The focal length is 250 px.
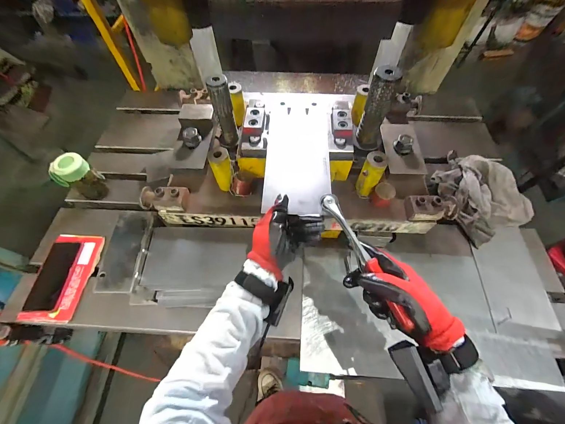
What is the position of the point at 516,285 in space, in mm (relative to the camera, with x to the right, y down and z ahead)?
(529, 166, 568)

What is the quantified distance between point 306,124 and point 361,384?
4.012 ft

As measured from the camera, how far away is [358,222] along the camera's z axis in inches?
20.45

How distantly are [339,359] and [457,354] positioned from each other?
267 millimetres

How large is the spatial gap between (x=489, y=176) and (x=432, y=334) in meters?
0.556

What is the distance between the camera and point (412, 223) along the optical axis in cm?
51.3

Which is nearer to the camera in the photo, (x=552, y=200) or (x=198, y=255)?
(x=198, y=255)

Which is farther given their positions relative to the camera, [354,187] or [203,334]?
[354,187]

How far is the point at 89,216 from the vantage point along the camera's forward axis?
71.1 centimetres

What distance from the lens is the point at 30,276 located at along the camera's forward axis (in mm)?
586

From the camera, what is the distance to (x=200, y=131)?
2.010 ft

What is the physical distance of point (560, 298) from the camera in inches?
36.13

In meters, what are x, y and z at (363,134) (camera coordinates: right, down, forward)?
(0.178, -0.170, 0.551)

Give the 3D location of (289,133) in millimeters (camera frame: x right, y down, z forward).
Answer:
(14, -162, 520)

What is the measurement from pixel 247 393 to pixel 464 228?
112.7 centimetres

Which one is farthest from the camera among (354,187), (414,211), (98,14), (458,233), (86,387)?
(86,387)

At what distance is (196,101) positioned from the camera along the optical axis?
26.00 inches

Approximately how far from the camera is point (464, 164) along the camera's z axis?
68.4cm

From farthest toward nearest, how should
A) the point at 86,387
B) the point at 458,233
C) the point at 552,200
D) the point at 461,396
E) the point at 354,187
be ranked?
the point at 552,200, the point at 86,387, the point at 458,233, the point at 354,187, the point at 461,396

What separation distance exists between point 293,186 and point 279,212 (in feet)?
0.231

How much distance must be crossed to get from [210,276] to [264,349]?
875mm

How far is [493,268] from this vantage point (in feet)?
1.942

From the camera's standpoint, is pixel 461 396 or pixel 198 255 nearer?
pixel 461 396
